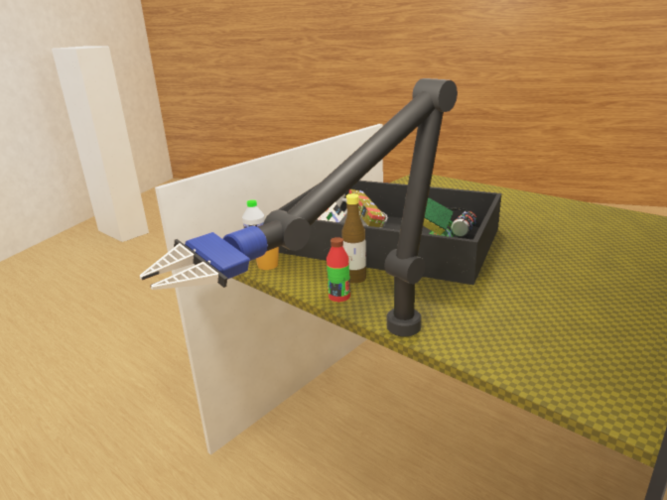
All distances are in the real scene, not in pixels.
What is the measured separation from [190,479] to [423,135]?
62.39 inches

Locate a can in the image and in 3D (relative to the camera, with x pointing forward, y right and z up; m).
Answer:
(464, 225), at (1.451, 0.378, 0.071)

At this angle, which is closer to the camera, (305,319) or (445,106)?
(445,106)

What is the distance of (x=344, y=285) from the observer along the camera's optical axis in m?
1.224

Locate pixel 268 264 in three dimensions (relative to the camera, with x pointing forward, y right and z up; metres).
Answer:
(1.409, -0.182, -0.040)

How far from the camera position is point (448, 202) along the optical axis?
1.634 meters

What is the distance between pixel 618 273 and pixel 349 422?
1244 millimetres

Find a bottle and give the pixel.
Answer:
(337, 271)

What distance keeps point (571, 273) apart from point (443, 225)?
35.4cm

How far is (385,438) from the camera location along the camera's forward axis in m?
2.020

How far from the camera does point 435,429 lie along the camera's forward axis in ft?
6.744

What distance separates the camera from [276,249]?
140.4 cm

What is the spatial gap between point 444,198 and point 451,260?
1.329 feet

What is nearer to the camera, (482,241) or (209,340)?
(482,241)

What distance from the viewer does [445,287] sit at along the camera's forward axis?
4.205 feet

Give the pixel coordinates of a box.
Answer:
(368,210)

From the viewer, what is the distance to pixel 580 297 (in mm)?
1208

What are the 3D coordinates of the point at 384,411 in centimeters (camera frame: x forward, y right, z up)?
(216.2, 22.0, -69.4)

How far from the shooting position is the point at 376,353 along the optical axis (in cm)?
253.5

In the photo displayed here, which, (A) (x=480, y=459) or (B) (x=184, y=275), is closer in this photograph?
(B) (x=184, y=275)
